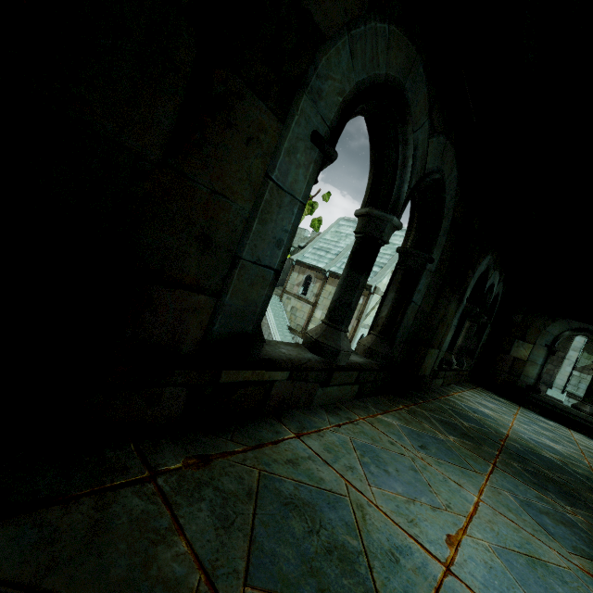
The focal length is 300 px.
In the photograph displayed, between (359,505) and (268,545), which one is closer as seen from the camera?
(268,545)

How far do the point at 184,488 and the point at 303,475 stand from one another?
574mm

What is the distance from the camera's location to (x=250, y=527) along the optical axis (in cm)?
103

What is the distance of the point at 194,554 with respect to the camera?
2.87ft

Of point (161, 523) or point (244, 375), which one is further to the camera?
point (244, 375)

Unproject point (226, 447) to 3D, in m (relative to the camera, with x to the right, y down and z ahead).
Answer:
(-0.33, 0.72, 1.40)

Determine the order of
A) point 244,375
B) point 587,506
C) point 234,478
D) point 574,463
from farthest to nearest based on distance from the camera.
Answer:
point 574,463
point 587,506
point 244,375
point 234,478

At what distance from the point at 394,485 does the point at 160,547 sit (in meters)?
1.26

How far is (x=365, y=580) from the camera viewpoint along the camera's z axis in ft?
3.30

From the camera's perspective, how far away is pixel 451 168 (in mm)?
2680

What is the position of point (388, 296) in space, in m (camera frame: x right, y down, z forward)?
(0.96, 0.00, 3.08)

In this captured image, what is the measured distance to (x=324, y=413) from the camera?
2225mm

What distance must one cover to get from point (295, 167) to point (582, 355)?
24.2 meters

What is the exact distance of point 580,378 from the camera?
17.7 metres

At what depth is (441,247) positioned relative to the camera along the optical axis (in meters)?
3.13

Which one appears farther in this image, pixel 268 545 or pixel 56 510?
pixel 268 545

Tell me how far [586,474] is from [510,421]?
1353 millimetres

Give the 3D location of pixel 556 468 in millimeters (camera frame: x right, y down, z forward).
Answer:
(2743, 1814, 3129)

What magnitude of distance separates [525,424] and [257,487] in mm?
5517

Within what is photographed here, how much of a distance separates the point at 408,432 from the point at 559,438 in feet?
13.7

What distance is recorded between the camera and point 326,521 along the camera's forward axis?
1.20 meters

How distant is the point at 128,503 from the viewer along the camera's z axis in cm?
95

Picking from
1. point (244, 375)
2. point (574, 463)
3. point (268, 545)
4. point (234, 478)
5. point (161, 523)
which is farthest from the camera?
point (574, 463)
